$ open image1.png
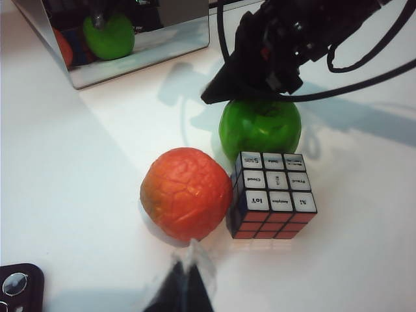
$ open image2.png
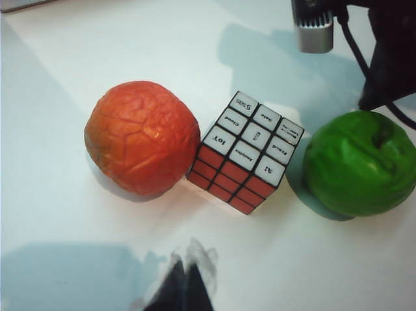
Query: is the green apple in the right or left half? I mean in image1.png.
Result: left
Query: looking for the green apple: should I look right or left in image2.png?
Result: right
